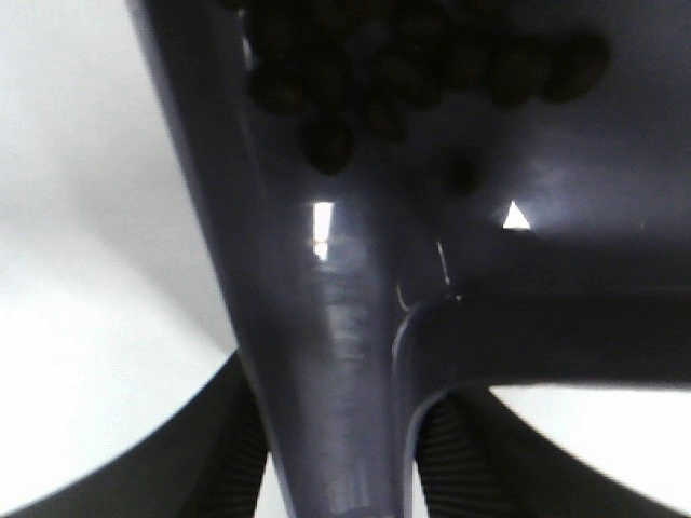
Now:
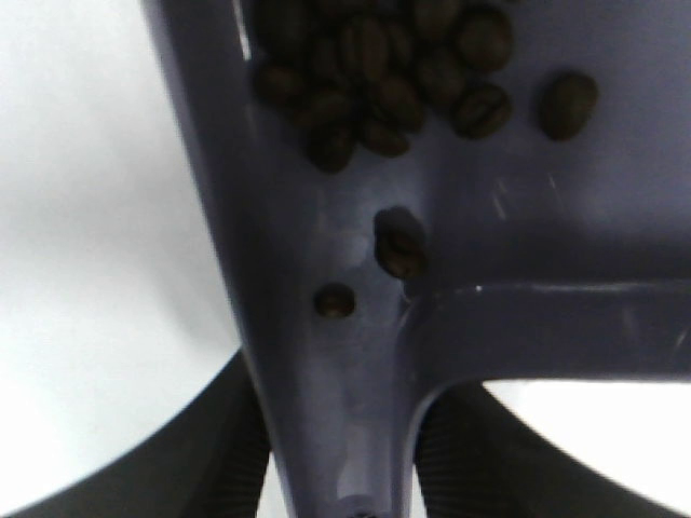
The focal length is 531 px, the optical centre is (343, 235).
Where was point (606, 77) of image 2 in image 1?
out of view
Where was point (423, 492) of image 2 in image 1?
on the gripper
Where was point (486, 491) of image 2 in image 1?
on the gripper
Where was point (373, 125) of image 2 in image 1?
moved
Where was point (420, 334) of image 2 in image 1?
moved
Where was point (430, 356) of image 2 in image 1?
on the gripper
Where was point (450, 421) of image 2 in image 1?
on the gripper
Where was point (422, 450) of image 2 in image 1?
on the gripper
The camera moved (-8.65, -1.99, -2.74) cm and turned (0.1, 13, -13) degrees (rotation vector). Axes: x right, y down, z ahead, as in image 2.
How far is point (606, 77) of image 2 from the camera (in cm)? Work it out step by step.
Match in image 1: out of view, so can't triangulate
Depth ≈ 10.6 cm
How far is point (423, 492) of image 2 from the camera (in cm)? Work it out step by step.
Match in image 1: it moves with the camera, so can't triangulate
Depth ≈ 10.8 cm
